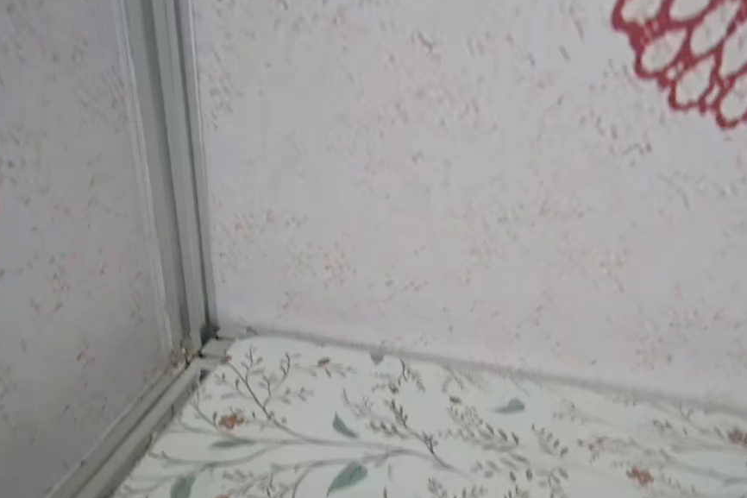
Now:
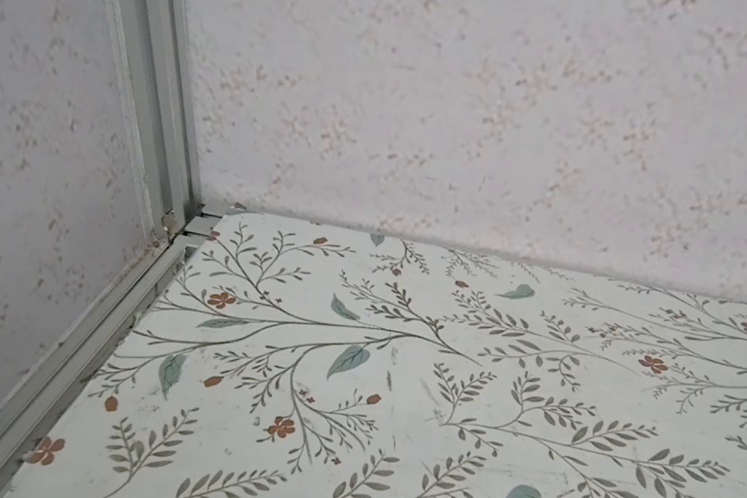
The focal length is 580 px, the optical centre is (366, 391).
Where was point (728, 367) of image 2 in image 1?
[714, 477]
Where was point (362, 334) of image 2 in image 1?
[361, 451]
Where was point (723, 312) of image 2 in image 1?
[708, 422]
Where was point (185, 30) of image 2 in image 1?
[206, 183]
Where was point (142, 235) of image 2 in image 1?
[162, 357]
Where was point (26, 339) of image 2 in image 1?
[52, 462]
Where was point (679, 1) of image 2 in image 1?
[638, 151]
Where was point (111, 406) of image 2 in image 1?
out of view
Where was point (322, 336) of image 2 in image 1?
[323, 454]
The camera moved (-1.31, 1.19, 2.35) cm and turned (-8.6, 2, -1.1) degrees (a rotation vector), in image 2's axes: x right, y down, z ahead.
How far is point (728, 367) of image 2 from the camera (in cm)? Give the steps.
Match in image 1: (714, 477)
Lens distortion: small
Corrected for the turn = (714, 477) rotated by (8.6, -2, 1.1) degrees = (682, 395)
Disparity in x = 682 − 728 = -46 px
Pixels from centre = 682 − 366 = 316 px
Depth = (focal length × move right − pixels from centre × move ahead) / disparity = (580 × (-1.31) − 316 × 2.35) / (-46) = (-759.8 − 742.6) / (-46) = -1502.4 / (-46) = 32.7 cm
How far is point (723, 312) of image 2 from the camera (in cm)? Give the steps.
Match in image 1: (708, 422)
Lens distortion: small
Corrected for the turn = (708, 422) rotated by (8.6, -2, 1.1) degrees = (682, 341)
Disparity in x = 682 − 723 = -41 px
Pixels from centre = 682 − 366 = 316 px
Depth = (focal length × move right − pixels from centre × move ahead) / disparity = (580 × (-1.31) − 316 × 2.35) / (-41) = (-759.8 − 742.6) / (-41) = -1502.4 / (-41) = 36.6 cm
